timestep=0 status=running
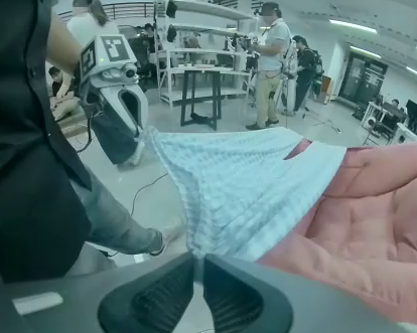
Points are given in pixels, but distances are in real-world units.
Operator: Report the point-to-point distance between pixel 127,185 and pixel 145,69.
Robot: approximately 3.40 m
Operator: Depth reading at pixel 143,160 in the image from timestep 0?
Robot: approximately 1.48 m
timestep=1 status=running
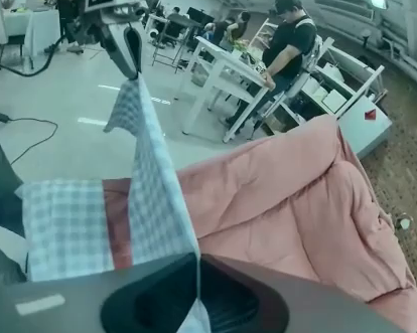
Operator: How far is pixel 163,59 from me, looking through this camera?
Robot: approximately 2.83 m
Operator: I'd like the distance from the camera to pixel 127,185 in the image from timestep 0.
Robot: approximately 1.20 m
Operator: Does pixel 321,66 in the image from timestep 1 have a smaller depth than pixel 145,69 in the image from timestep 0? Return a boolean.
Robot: true
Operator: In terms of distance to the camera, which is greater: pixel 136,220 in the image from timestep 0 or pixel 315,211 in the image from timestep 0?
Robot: pixel 136,220 in the image from timestep 0
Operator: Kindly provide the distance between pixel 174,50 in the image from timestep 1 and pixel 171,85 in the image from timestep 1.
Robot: approximately 3.05 m
